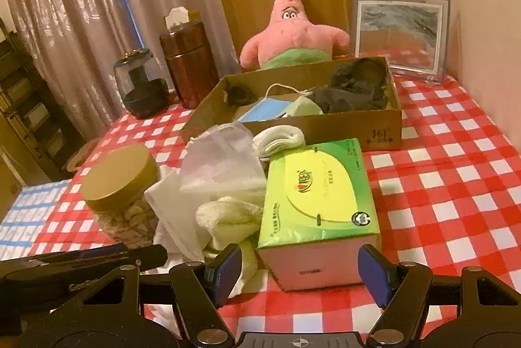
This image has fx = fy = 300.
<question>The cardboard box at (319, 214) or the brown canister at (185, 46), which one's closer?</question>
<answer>Looks like the cardboard box.</answer>
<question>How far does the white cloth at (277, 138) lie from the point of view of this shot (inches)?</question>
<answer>I'd estimate 12.4 inches.</answer>
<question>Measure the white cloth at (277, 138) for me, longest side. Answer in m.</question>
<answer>Probably 0.054 meters.</answer>
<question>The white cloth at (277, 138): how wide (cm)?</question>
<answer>My estimate is 2.7 centimeters.</answer>
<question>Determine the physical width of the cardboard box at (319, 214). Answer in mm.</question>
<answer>95 millimeters, roughly.</answer>
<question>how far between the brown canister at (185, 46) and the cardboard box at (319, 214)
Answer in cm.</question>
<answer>roughly 53.8 centimeters</answer>
